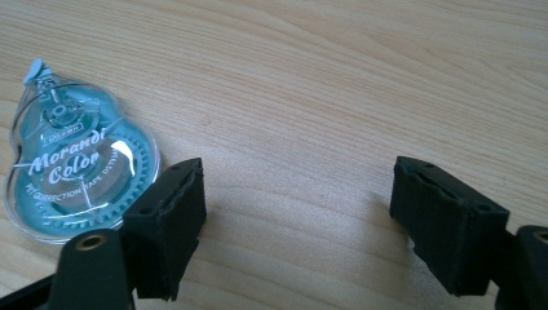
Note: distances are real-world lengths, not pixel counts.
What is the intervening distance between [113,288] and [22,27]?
0.625 ft

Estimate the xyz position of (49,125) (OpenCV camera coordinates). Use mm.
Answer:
(-87, -11, 108)

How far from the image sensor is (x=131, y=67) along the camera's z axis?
145 millimetres

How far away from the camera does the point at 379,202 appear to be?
0.110 meters

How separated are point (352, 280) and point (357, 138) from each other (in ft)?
0.192

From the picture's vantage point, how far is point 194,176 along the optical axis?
0.264 ft

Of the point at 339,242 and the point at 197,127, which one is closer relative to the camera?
the point at 339,242

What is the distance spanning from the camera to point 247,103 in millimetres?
133

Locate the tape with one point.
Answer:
(71, 175)

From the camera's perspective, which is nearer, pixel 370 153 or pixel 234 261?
pixel 234 261

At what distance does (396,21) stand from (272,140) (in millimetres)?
110

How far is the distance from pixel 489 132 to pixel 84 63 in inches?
7.93

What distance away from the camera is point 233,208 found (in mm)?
108

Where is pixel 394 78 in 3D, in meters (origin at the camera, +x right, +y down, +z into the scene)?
(0.061, -0.039, 0.142)

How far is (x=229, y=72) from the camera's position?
14.3 cm

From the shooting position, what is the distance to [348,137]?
0.407 ft

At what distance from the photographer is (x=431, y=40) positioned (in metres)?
0.155

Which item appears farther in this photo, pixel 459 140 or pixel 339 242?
pixel 459 140
